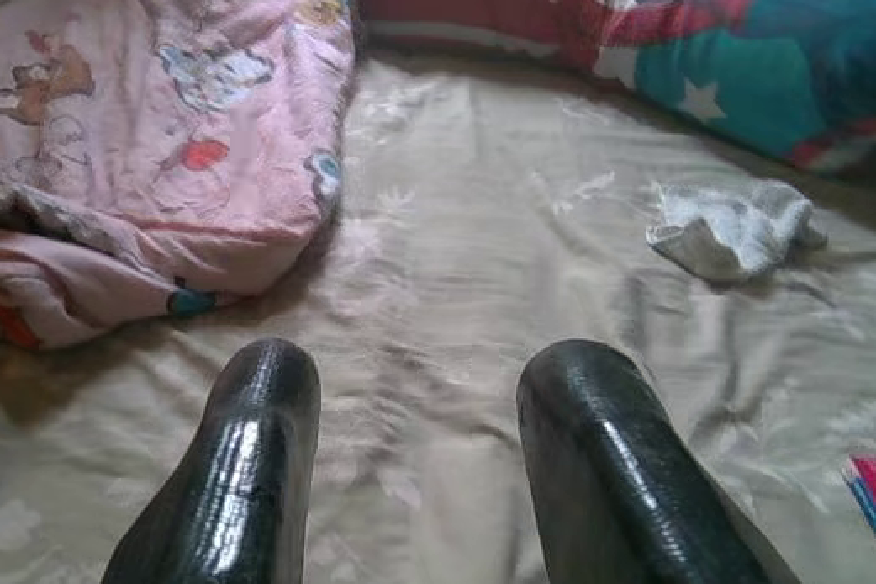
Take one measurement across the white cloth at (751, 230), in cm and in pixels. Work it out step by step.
Physical span: about 16.9 cm
Endpoints: (646, 236), (814, 228)
Span in pixels = sqrt((814 - 646)^2 + (236 - 228)^2) = 168 px
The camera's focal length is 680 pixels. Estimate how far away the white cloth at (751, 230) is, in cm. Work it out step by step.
Depth = focal length * physical span / span in pixels = 680 * 16.9 / 168 = 68.4 cm
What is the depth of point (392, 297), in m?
0.593
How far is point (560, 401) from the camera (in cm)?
8.7
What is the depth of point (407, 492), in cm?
44.4
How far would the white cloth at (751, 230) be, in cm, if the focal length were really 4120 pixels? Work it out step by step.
Depth = focal length * physical span / span in pixels = 4120 * 16.9 / 168 = 414.5 cm
